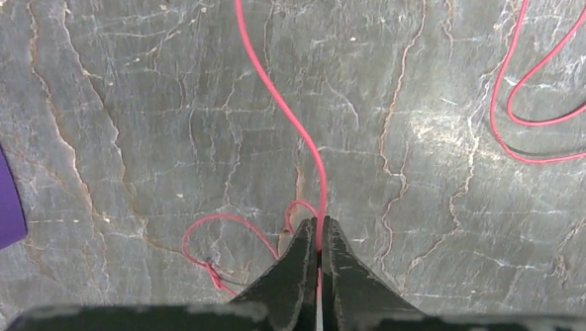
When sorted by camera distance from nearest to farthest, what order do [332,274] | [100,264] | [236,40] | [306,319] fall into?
[306,319], [332,274], [236,40], [100,264]

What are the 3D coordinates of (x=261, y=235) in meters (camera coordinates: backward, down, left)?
(-0.186, 0.030, 0.013)

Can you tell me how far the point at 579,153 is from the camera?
0.509 feet

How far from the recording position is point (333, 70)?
0.517 ft

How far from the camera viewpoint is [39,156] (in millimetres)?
186

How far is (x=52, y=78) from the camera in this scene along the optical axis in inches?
6.83

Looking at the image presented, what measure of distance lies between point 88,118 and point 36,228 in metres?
0.063

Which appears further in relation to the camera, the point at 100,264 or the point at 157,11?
the point at 100,264

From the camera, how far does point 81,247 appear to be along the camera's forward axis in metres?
0.200

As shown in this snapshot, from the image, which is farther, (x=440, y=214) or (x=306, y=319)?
(x=440, y=214)

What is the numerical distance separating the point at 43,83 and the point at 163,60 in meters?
0.051

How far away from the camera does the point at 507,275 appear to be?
0.581 feet

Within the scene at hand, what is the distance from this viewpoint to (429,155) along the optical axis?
16.4 cm

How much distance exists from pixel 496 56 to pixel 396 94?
0.038 metres

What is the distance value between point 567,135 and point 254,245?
13.4cm

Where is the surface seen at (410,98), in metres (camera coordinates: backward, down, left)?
(-0.157, -0.025, -0.044)

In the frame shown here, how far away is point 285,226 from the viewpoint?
0.600ft
